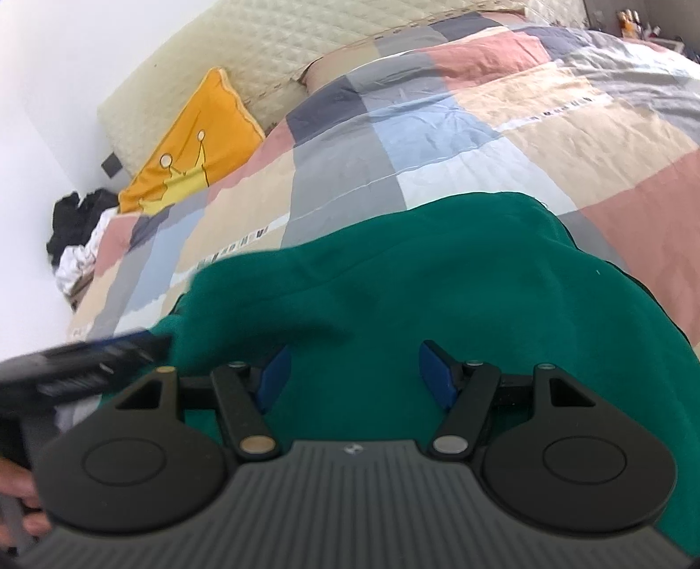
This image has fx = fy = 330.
How much distance separates the camera from point (468, 183)? -> 13.6 in
Under 2.9 in from the camera, point (443, 231)? Reply YES or NO. -> NO
is point (357, 330) further away than 10 in from cam
Reply YES or NO. -> NO
Estimate the camera's range to point (639, 233). -> 7.8 in
quick check: point (525, 136) or point (617, 257) closer to cam? -> point (617, 257)
